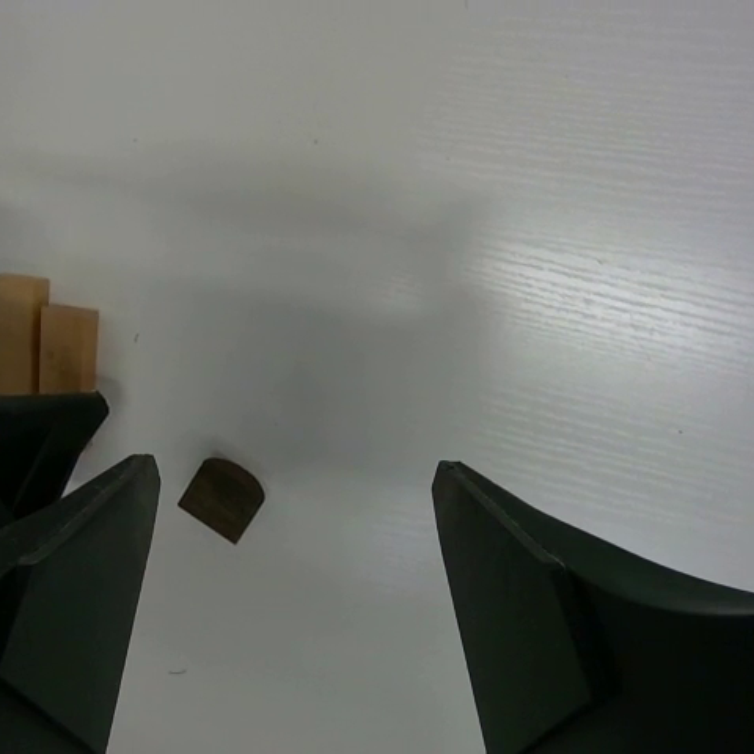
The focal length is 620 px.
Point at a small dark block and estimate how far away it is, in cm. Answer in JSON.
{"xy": [222, 495], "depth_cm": 30.1}
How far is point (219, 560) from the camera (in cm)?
32.7
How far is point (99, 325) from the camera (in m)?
0.32
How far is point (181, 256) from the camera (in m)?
0.30
